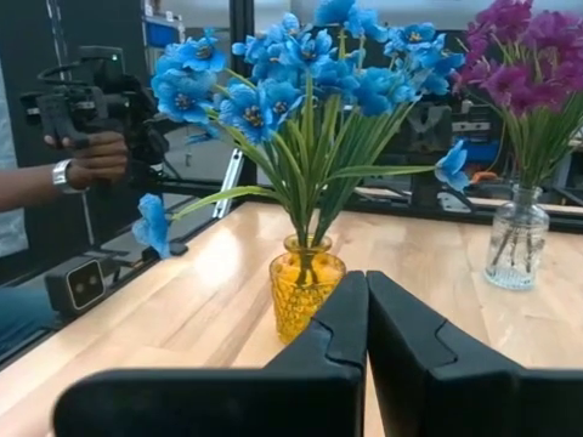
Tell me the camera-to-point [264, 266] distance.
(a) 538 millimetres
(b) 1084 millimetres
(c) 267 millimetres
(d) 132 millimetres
a

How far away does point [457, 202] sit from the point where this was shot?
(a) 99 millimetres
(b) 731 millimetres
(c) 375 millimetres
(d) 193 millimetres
b

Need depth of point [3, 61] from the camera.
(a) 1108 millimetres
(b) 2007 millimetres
b

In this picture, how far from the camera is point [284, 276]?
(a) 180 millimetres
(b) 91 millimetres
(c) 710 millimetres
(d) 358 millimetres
d

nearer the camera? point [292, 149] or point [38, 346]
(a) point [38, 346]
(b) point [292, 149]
b

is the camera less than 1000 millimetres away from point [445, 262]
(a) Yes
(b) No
a

